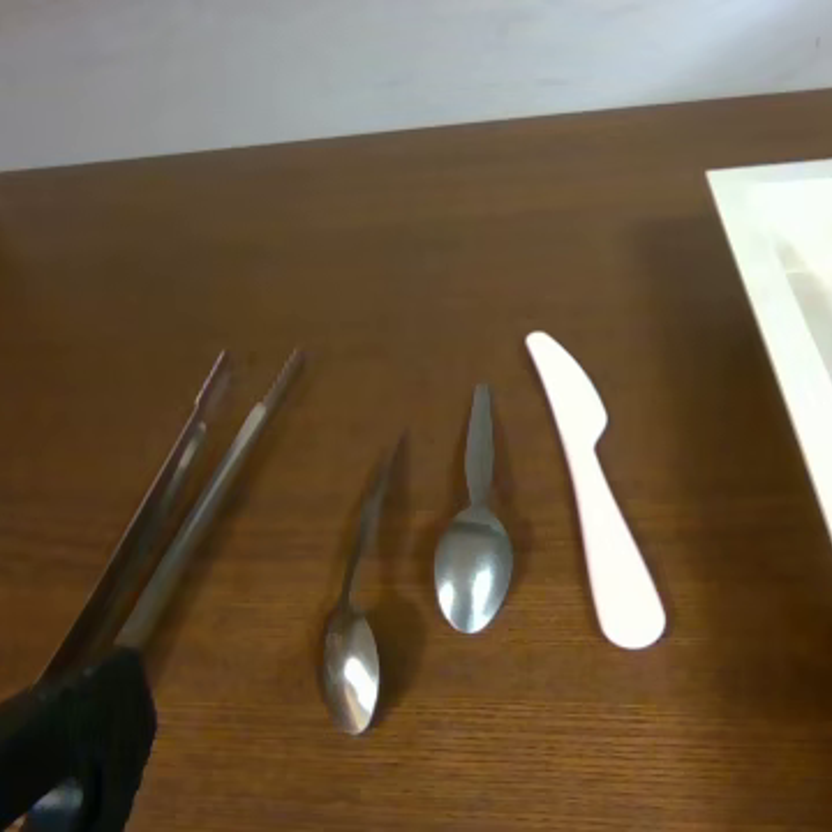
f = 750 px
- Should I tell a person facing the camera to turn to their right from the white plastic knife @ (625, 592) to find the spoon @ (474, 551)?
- yes
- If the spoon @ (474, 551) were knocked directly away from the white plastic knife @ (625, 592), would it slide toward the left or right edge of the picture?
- left
